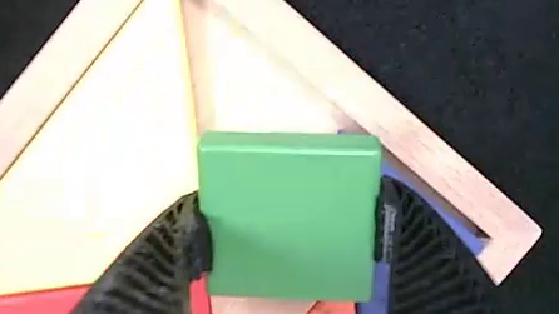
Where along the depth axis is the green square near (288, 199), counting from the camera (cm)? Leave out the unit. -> 11.9
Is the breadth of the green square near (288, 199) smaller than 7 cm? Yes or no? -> yes
